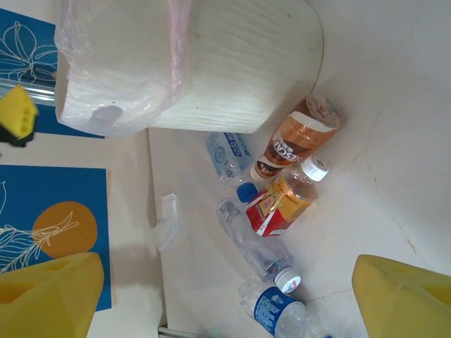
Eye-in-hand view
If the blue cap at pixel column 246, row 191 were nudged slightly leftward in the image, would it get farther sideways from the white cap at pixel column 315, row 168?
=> yes
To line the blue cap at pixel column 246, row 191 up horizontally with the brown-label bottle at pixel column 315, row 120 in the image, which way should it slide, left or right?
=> right
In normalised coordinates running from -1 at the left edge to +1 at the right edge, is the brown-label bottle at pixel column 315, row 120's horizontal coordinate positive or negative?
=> positive
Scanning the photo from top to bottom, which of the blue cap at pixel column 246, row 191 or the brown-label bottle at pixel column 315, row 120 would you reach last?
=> the blue cap
